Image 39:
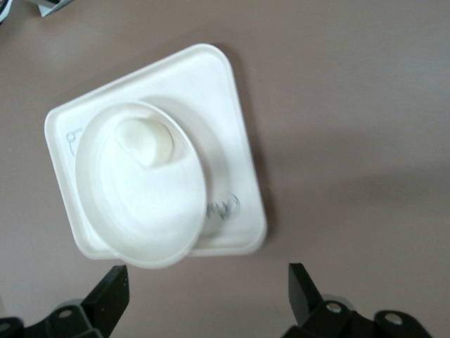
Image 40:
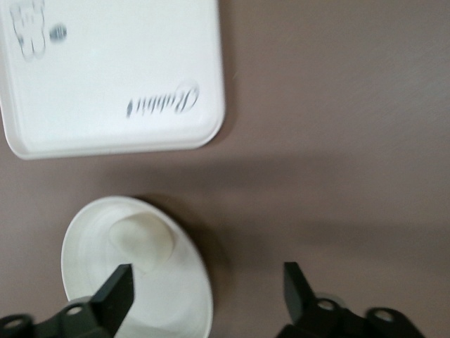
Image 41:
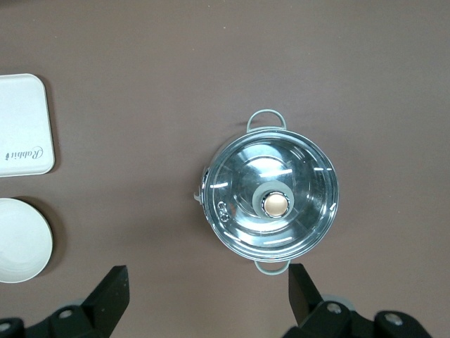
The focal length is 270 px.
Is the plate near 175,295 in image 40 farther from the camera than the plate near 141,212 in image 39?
Nope.
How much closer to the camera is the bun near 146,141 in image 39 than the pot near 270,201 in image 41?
13.7 cm.
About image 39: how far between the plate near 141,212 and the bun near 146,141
Approx. 10.7 cm.
